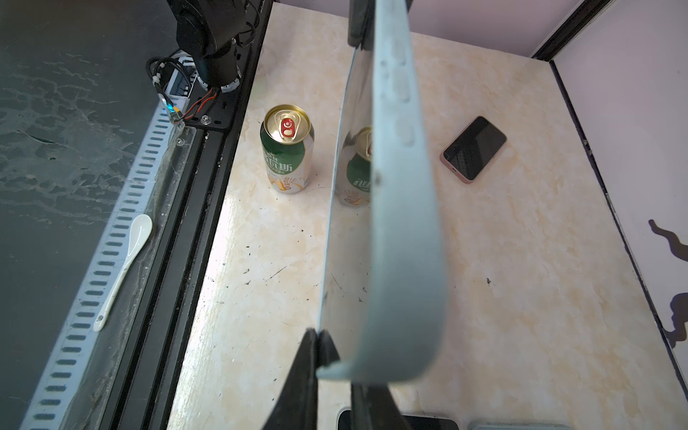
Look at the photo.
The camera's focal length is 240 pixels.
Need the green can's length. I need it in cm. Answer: 11.5 cm
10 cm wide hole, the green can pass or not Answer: Yes
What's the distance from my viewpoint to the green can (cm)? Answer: 27.7 cm
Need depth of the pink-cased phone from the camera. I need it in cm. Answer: 45.3 cm
